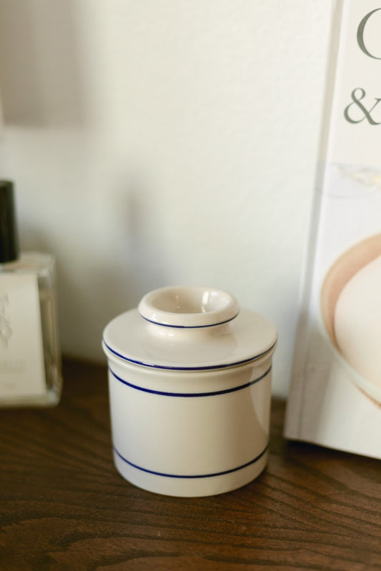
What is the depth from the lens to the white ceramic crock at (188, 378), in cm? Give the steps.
Edge pixels: (186, 286), (186, 497)
Actual size across the view ≈ 14.8 cm
Size in the image = 497 - 286 = 211 px
Focal length ≈ 590 px
Distance from the camera = focal length * actual size / size in the image = 590 * 14.8 / 211 = 41.4 cm
